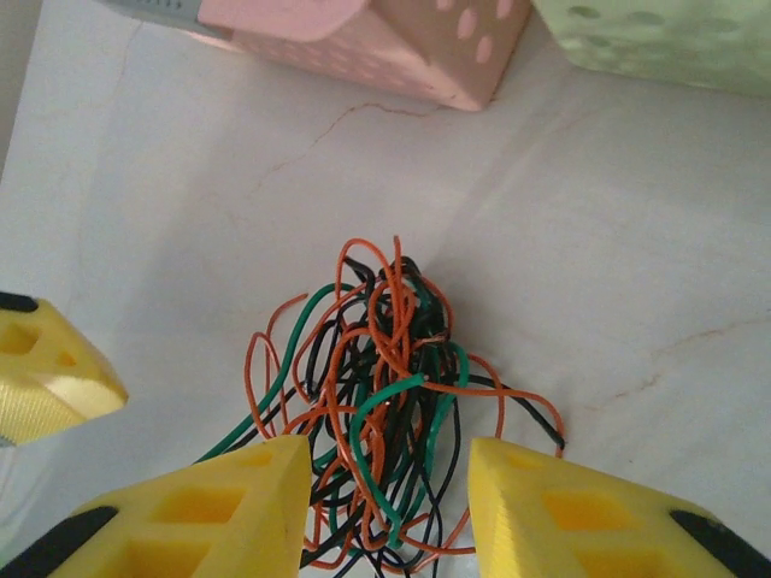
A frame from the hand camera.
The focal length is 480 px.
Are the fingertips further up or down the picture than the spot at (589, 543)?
up
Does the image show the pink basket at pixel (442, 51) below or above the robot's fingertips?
above
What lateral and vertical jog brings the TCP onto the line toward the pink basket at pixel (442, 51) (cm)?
1.5 centimetres right, 7.3 centimetres up
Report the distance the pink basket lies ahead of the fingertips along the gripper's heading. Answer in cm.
roughly 8.0 centimetres
